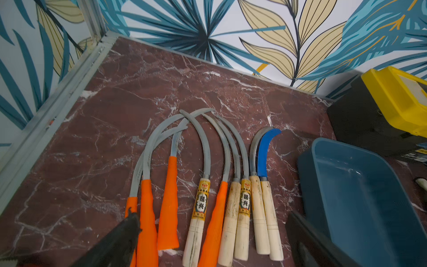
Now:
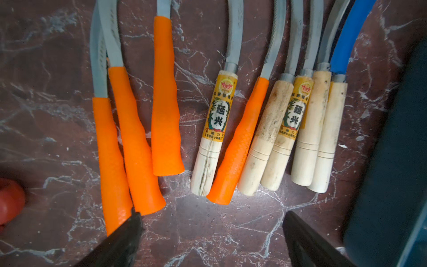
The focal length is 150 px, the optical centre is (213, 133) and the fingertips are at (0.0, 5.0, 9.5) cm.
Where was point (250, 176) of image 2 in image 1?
[225, 247]
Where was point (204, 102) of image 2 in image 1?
[192, 197]
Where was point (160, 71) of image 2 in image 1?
[169, 180]
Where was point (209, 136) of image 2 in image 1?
[196, 216]
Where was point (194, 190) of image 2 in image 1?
[186, 262]
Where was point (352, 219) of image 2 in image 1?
out of view
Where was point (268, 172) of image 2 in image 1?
[238, 244]
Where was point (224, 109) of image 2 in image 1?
[204, 198]
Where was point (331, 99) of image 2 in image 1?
[263, 190]
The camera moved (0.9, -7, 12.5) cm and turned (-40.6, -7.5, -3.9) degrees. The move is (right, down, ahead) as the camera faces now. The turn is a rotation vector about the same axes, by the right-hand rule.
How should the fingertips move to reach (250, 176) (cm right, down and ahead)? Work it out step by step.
In image 1: (225, 247)
Lens distortion: small, but non-square pixels can throw off triangulation
Depth by eye ≈ 17.4 cm
Right of the camera ≈ 4.3 cm
Down from the camera ≈ 4.7 cm
Offset = (right, down, depth) − fingertips = (4.3, 4.7, 17.4) − (0.0, 5.0, 9.5) = (4.3, -0.3, 7.9) cm
Between the fingers? no
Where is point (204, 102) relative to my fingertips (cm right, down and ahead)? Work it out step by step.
In image 1: (192, 197)
Lens distortion: small, but non-square pixels can throw off triangulation
Depth by eye ≈ 17.2 cm
Right of the camera ≈ -1.0 cm
Down from the camera ≈ -3.3 cm
Offset = (right, down, depth) − fingertips = (-1.0, -3.3, 17.2) − (0.0, 5.0, 9.5) = (-1.0, -8.3, 7.7) cm
Between the fingers? no
